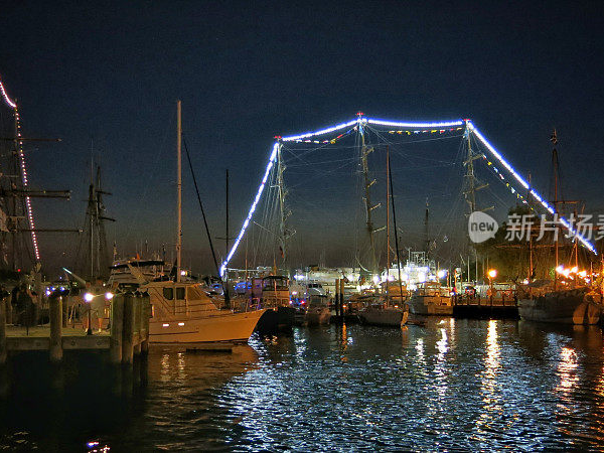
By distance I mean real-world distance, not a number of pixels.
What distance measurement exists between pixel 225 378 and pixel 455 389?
28.9 feet

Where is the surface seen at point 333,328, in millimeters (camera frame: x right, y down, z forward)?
(2590, 8365, 55373)

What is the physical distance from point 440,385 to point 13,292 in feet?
61.7

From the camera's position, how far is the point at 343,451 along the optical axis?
1608 cm

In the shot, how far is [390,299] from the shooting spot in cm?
6088

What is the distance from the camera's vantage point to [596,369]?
30038 mm

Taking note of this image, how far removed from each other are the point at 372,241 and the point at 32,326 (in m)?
46.4

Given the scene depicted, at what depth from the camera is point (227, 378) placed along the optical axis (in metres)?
26.6

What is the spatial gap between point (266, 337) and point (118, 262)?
12035 millimetres

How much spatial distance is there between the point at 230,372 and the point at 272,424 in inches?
369

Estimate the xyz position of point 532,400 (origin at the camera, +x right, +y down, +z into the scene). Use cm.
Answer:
(766, 579, 2267)

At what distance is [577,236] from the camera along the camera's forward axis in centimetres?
6225

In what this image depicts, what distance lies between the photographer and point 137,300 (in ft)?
83.3

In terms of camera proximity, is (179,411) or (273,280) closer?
(179,411)

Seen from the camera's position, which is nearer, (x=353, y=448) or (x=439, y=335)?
(x=353, y=448)

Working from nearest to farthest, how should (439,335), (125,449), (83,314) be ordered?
(125,449), (83,314), (439,335)

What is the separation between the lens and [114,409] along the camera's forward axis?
66.2 ft

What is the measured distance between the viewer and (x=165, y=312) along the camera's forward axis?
108 ft

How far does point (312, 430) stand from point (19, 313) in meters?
17.1

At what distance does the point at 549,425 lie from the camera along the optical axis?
62.2 feet

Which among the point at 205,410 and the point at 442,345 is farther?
the point at 442,345

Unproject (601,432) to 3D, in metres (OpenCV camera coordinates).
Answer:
(7.98, 5.49, 18.17)

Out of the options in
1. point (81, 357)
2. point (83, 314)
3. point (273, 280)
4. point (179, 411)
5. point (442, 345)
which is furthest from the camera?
point (273, 280)
